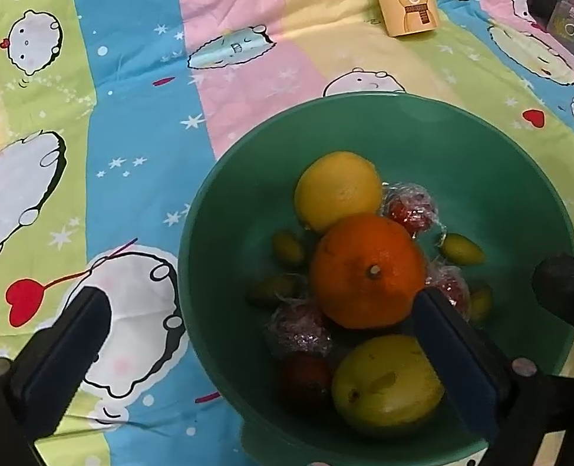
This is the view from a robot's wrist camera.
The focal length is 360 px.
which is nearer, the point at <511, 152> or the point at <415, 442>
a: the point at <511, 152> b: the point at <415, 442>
b
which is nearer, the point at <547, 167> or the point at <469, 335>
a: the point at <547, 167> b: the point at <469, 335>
b
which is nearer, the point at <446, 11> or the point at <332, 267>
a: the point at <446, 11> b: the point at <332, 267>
b
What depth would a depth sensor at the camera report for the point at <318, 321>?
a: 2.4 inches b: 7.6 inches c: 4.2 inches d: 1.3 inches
b
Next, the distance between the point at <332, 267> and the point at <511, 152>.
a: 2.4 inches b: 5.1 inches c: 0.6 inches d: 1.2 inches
b
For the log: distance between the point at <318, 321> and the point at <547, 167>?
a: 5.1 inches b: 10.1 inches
b
